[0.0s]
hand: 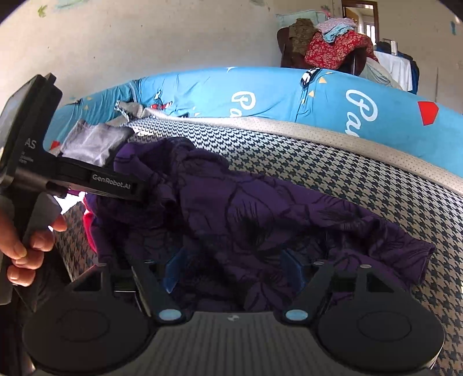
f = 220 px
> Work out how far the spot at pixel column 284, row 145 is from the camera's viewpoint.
454 mm
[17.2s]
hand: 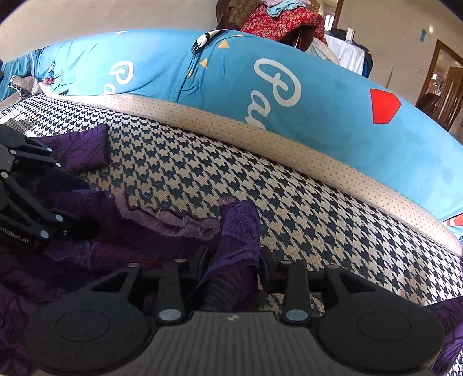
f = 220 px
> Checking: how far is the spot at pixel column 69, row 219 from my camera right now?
130 mm
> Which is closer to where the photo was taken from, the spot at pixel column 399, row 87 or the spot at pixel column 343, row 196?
the spot at pixel column 343, row 196
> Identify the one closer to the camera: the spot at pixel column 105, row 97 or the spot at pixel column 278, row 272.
the spot at pixel column 278, row 272
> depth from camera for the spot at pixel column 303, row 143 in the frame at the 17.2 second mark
301 mm
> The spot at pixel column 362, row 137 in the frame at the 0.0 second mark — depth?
410 mm
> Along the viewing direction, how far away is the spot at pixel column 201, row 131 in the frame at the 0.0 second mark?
571 mm
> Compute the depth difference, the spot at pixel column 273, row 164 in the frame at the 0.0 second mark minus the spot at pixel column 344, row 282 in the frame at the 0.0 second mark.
325 mm
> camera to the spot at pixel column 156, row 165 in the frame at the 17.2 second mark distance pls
257 mm
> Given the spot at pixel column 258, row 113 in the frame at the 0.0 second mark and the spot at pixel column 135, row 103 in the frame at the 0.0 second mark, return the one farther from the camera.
the spot at pixel column 135, row 103 in the frame at the 0.0 second mark
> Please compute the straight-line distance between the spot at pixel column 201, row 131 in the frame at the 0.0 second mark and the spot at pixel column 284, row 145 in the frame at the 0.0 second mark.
240 mm
